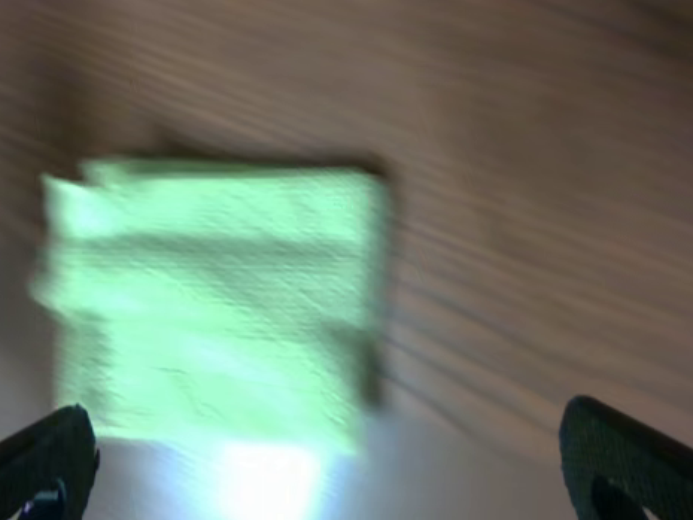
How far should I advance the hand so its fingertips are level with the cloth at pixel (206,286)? Around 0.122 m
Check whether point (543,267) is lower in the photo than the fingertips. Nope
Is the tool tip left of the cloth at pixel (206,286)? Nope
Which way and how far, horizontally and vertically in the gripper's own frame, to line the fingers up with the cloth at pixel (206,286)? 0.050 m left, then 0.029 m down
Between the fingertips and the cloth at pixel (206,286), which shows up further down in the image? The fingertips
